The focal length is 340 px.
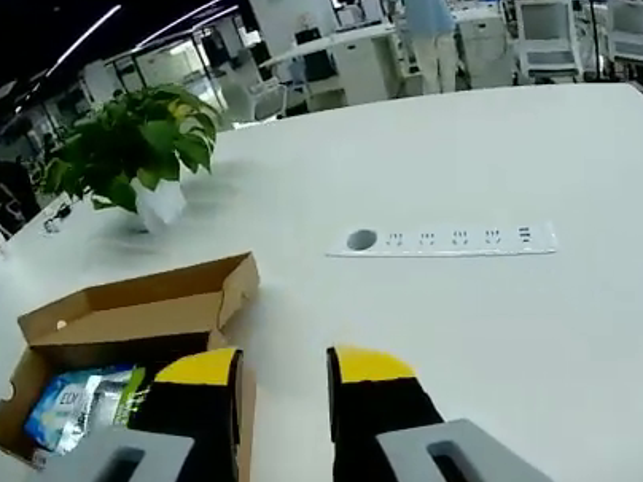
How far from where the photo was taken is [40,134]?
4039 mm

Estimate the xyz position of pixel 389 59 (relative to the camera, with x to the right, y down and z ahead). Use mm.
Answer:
(686, -1694, 2814)

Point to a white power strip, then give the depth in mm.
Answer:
(441, 241), 397 mm

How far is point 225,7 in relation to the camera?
4578mm

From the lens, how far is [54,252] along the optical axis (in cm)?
75.9

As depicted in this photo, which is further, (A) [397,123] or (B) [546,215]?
(A) [397,123]

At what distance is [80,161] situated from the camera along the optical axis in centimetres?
48.1

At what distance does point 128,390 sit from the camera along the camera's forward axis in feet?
0.83

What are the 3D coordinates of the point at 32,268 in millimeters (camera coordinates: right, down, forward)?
(-842, 111, 719)

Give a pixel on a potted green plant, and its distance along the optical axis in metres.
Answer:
(136, 153), 0.523 metres

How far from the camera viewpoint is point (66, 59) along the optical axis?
13.058 ft

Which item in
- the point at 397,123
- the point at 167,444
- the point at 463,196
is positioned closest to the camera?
the point at 167,444

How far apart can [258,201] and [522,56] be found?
2.16 m

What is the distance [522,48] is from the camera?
166.1cm

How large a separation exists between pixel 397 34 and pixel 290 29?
290.5 centimetres

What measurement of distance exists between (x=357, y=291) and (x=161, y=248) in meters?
0.40

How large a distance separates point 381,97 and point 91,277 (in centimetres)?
286.4

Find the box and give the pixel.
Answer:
(131, 336)

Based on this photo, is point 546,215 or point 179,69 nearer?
point 546,215

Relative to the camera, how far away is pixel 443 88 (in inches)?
91.52
